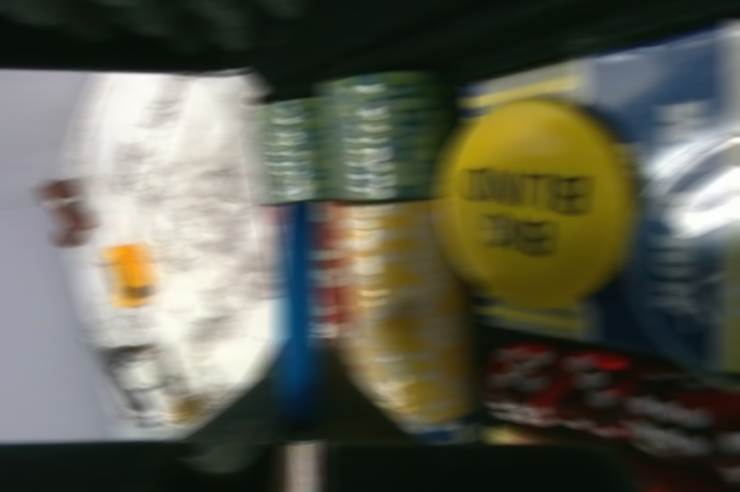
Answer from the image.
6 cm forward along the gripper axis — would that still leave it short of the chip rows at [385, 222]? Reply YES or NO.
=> NO
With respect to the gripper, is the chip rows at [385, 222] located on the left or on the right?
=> From what I can see, right.
